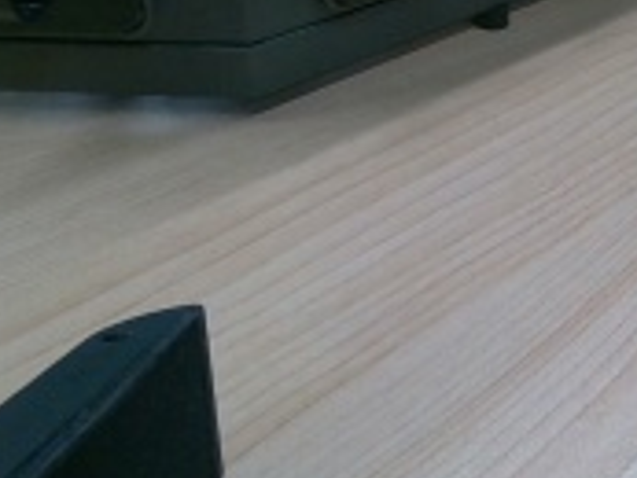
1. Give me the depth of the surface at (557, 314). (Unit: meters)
~0.215 meters
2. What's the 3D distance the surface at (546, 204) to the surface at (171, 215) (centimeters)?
~12.1 centimeters
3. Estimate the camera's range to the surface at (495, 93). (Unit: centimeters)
~32.3 centimeters
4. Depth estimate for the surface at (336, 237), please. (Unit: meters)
~0.254 meters
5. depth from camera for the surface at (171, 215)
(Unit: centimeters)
~27.2 centimeters
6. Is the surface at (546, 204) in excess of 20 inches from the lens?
no
